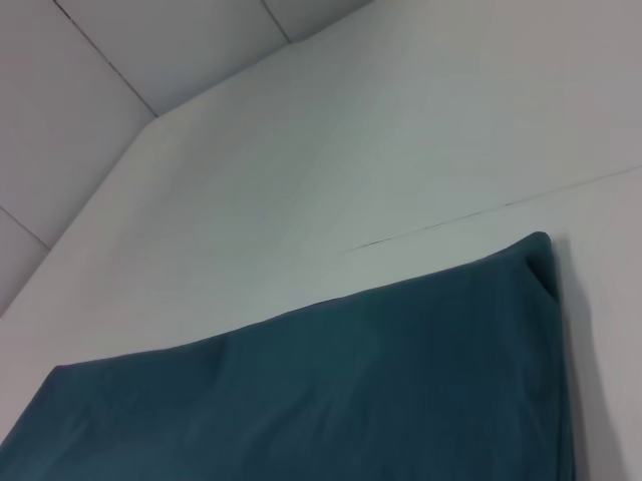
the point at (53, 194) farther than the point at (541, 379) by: 30.2 inches
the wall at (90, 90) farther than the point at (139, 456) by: 27.7 inches
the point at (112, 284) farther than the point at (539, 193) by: 13.6 inches
